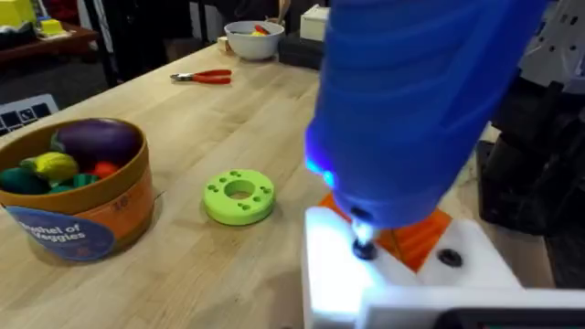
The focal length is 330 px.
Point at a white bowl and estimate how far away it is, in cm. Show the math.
Pixel: (254, 38)
Opposite edges: (228, 40), (279, 40)
Span in pixels = 279 - 228 = 51 px
Real span ~ 12.6 cm
Depth = focal length * real span / span in pixels = 330 * 12.6 / 51 = 81.5 cm
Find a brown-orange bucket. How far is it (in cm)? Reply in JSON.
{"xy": [63, 219], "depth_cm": 29.0}
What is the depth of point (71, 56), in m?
3.382
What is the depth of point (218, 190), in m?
0.405
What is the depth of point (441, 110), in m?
0.091
